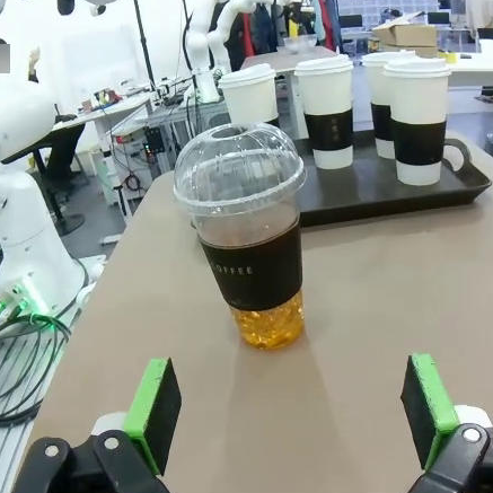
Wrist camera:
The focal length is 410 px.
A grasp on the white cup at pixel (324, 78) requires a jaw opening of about 7.0 cm.
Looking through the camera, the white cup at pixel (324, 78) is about 55.0 cm away.
